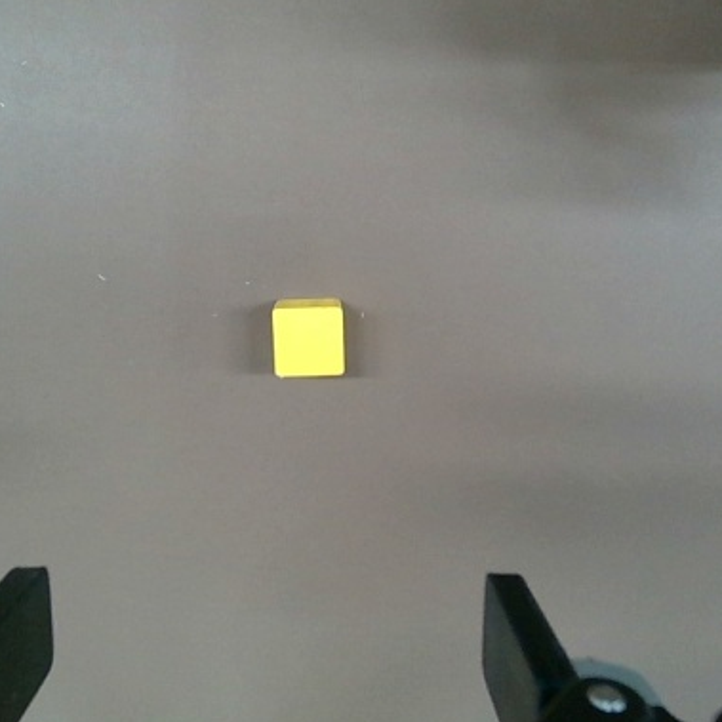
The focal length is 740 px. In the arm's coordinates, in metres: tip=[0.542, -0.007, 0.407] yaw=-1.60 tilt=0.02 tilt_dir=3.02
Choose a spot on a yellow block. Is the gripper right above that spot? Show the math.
Yellow block: at (307, 324)
Where the gripper would land: (303, 339)
Offset right in the image ~ 0.003 m
Offset up in the image ~ 0.011 m
Image right, in the arm's axes = (cos(yaw), sin(yaw)) = (cos(-1.60), sin(-1.60)) = (-0.029, -1.000)
Image up, in the arm's axes = (-sin(yaw), cos(yaw)) = (1.000, -0.029)
Move = offset right * image right + offset up * image up = 0.003 * (-0.029, -1.000) + 0.011 * (1.000, -0.029) = (0.011, -0.003) m
New position = tip + move = (0.542, -0.007) + (0.011, -0.003) = (0.553, -0.010) m
Distance to move = sqrt(0.011**2 + (-0.003)**2) = 0.011 m
Lined up (within 0.02 m)? 0.011 < 0.02, so yes
